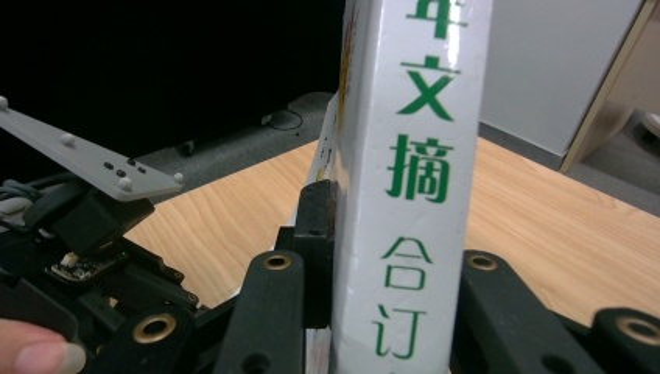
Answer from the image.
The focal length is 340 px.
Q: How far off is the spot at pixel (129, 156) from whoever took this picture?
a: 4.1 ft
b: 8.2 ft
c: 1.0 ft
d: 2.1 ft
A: a
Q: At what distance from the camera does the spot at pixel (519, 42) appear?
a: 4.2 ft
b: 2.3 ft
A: a
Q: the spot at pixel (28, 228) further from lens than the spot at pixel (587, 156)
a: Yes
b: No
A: b
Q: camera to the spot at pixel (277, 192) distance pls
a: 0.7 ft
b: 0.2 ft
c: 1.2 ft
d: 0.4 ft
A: c
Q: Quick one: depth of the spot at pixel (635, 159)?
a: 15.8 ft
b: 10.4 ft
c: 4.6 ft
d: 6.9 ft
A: c
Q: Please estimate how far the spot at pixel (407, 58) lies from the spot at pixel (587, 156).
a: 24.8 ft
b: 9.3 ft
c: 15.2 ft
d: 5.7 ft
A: d
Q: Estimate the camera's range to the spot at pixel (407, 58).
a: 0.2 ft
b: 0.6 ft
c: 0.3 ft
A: a
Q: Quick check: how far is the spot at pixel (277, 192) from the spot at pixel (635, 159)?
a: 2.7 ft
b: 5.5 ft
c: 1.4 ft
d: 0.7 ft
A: b
